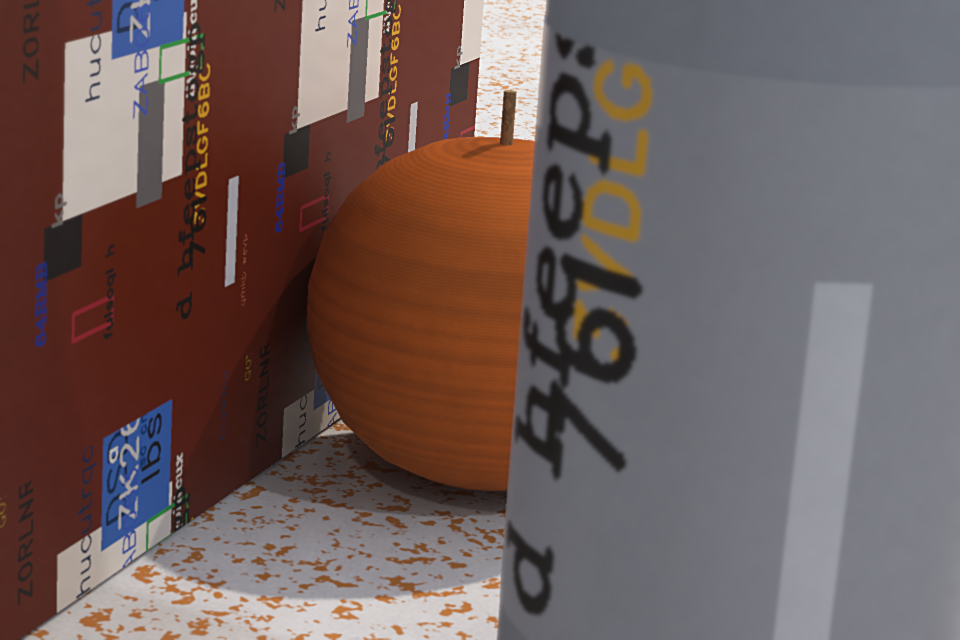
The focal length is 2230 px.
what depth is the surface at (938, 500) at
In cm, please. Just the number.
Answer:
26
Which of the surface at (51, 246) and the surface at (370, 253) is at the front, depth-wise?
Answer:
surface at (51, 246)
Could you figure out which of the surface at (14, 530) and the surface at (642, 336) is farther away?
Answer:
surface at (14, 530)
Give me the range from the camera to the surface at (819, 490). In cm, please. Just the number.
Answer:
26
